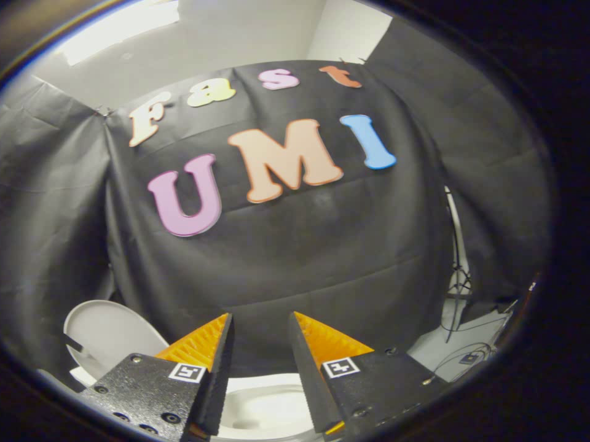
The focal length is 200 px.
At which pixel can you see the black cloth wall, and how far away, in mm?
[294,264], 563 mm

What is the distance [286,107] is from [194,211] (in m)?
0.573

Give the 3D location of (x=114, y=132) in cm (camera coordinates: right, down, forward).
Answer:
(-96.0, -59.5, 62.6)

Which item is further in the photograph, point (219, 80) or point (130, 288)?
point (219, 80)

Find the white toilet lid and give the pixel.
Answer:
(109, 334)

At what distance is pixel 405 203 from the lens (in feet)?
2.037

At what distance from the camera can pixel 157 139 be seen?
0.616 m

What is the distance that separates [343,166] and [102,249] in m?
0.944

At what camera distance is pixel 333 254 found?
0.577 meters

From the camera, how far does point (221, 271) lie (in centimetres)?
54.2

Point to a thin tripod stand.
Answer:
(458, 276)

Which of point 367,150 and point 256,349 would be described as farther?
point 367,150

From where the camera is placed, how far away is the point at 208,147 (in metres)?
0.613

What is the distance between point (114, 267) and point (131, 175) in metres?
0.439

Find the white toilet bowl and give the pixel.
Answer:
(263,408)

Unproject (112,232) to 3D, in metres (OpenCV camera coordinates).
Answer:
(-0.693, 0.049, 0.515)

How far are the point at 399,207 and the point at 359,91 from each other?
2.161 ft

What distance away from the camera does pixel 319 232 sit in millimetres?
585

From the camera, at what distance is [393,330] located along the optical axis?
1.797 ft

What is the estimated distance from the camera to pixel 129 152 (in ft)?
1.982
